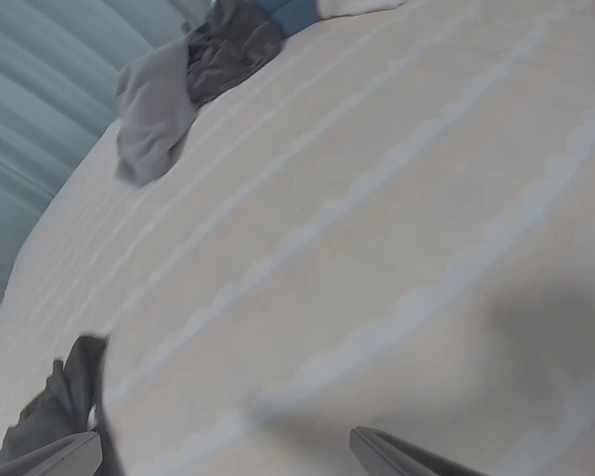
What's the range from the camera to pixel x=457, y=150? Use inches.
6.2 inches

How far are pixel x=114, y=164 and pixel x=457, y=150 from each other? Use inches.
25.3 inches

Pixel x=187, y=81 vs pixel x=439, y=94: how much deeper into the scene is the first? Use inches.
7.5 inches

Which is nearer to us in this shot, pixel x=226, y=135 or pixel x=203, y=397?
pixel x=203, y=397

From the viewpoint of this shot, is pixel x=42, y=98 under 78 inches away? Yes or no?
yes

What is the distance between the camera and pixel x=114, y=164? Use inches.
21.4 inches

